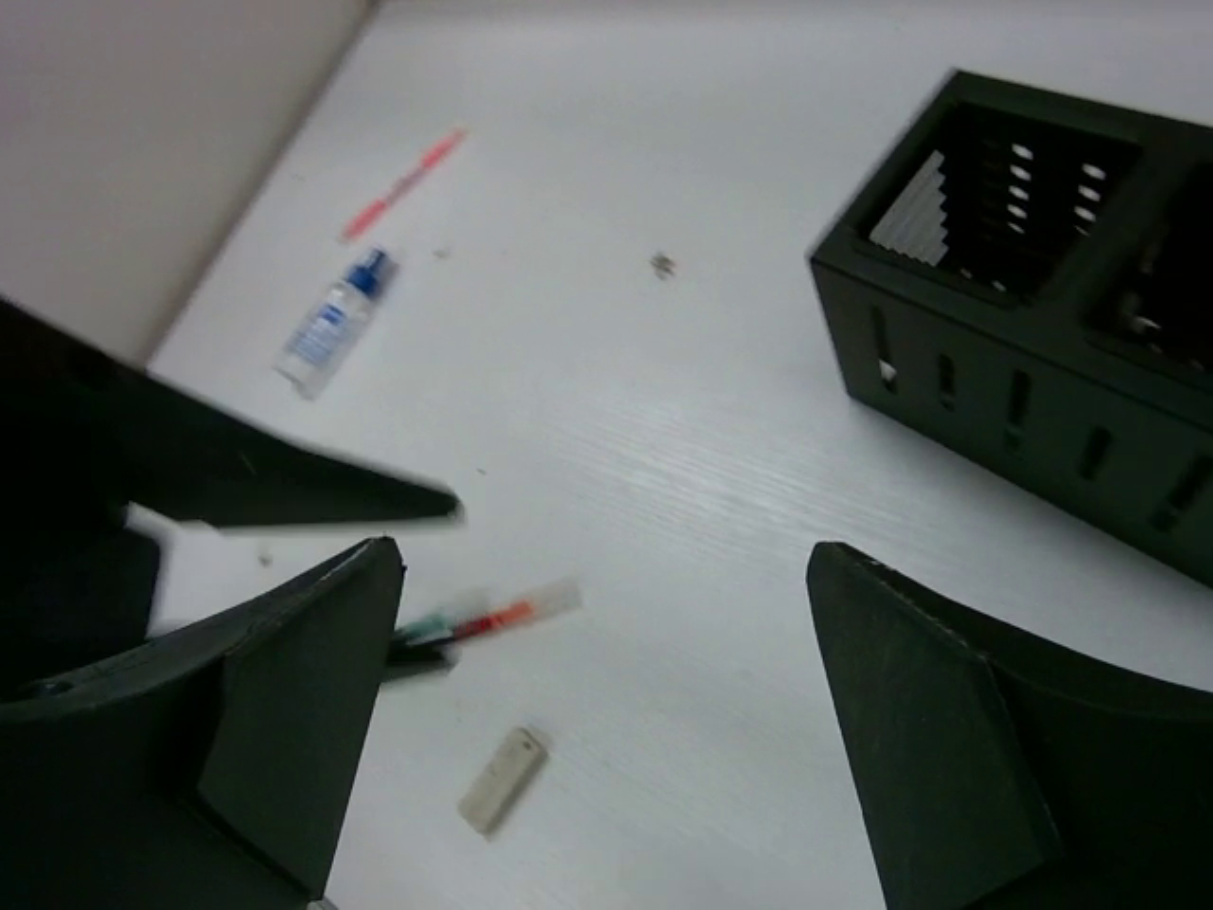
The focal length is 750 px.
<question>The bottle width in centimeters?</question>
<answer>3.7</answer>
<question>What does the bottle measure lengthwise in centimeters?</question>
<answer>12.9</answer>
